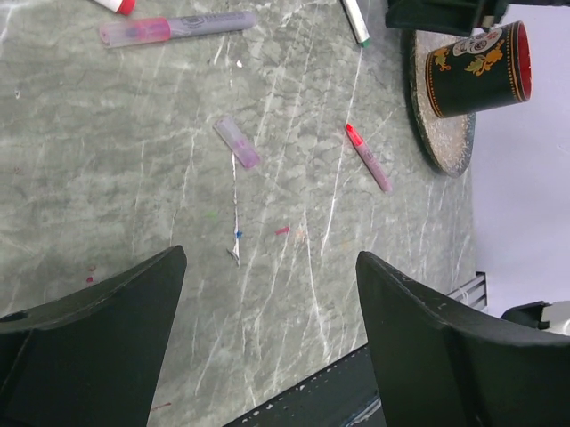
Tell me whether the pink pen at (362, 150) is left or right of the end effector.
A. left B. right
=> B.
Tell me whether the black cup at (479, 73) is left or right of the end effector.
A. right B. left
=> A.
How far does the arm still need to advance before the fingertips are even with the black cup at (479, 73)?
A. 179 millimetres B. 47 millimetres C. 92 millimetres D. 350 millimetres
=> D.
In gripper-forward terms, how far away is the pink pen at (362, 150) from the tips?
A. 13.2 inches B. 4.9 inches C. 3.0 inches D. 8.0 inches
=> D.
